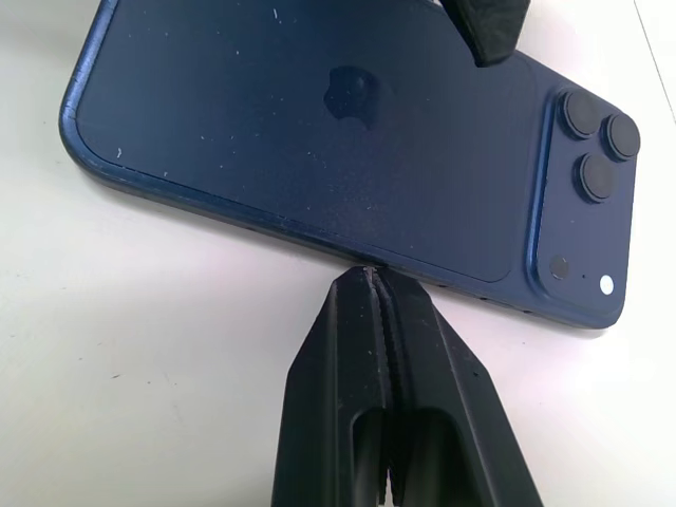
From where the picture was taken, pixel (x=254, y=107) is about 0.095 m away.
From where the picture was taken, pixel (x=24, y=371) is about 0.088 m away.
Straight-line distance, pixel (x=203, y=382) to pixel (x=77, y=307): 0.033 m.
